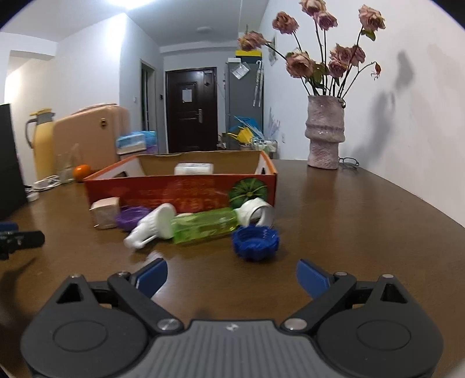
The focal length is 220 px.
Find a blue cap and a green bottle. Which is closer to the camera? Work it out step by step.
Blue cap: at (256, 241), depth ≈ 24.0 cm
Green bottle: at (203, 227), depth ≈ 26.7 cm
Depths: 24.0 < 26.7
Closer to the camera: blue cap
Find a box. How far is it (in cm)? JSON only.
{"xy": [180, 191], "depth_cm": 31.3}
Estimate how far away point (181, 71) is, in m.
4.052
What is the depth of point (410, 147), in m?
0.441
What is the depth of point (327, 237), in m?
0.273
